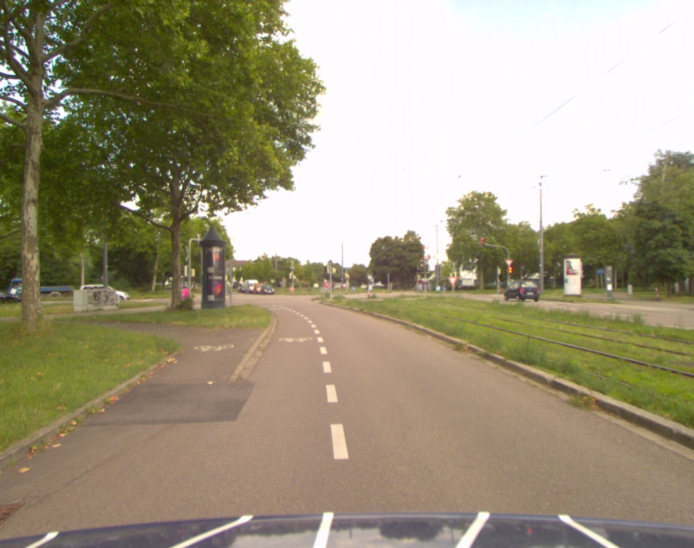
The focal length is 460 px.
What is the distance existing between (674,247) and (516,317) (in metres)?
23.6

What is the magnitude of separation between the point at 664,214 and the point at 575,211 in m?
31.1

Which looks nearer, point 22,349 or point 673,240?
point 22,349

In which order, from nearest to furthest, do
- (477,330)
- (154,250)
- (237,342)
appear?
(237,342) → (477,330) → (154,250)

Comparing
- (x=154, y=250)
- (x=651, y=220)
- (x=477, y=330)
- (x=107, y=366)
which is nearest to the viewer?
(x=107, y=366)

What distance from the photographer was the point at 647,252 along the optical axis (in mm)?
37564

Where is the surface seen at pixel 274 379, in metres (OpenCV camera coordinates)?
(-1.28, 1.85, 7.91)

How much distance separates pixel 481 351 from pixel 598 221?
63.1 metres

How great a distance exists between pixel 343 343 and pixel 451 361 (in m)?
3.65

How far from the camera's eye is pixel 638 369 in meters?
8.46

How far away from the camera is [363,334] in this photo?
46.0 ft

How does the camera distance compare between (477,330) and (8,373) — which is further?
(477,330)

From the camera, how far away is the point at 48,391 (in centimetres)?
624

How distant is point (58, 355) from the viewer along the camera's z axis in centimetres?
874

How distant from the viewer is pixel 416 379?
7.76 metres

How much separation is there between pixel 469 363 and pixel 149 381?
587cm

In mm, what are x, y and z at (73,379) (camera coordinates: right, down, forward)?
(-4252, 1649, 6920)

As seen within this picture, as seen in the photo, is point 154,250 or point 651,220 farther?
point 154,250

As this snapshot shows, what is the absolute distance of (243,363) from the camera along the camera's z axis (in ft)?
29.6

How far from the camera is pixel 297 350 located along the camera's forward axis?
36.1 ft

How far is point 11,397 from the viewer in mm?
5762

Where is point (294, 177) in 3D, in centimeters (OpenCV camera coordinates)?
(-240, -427, 2046)

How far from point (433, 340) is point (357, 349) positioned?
7.80 ft
